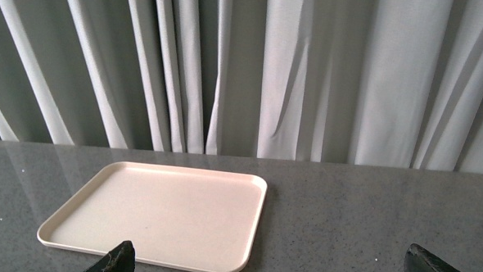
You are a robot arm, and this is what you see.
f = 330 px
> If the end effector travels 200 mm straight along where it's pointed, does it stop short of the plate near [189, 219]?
yep
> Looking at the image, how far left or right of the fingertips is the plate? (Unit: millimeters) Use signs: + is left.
90
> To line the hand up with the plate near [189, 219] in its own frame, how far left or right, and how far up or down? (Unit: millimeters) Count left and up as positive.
90, -228
